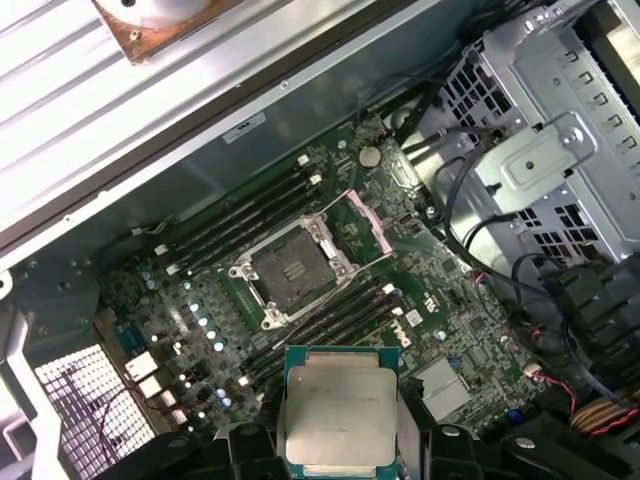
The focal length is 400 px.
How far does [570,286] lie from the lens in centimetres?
28.8

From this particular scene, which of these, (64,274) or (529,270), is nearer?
(64,274)

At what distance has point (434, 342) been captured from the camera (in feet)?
1.180

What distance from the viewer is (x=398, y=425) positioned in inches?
5.87

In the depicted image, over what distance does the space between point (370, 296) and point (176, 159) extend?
0.686ft

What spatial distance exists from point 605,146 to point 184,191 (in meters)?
0.313

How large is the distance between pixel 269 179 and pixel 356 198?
0.095 metres

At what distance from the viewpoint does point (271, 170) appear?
1.195ft

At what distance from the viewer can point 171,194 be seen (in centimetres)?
28.6

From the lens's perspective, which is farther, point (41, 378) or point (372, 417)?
point (41, 378)

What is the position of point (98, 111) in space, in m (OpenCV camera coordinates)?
(-0.215, -0.131, 0.384)

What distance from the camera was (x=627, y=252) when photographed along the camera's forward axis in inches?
11.19

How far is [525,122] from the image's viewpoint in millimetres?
290

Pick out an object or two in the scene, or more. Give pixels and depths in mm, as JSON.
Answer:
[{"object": "open cpu socket", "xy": [293, 267], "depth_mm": 358}]

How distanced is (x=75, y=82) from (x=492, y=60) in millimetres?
380

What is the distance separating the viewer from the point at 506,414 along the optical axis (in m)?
0.355

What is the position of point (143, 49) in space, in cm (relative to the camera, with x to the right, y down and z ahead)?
(-16.9, -18.9, 37.9)

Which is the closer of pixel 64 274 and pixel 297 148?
pixel 64 274
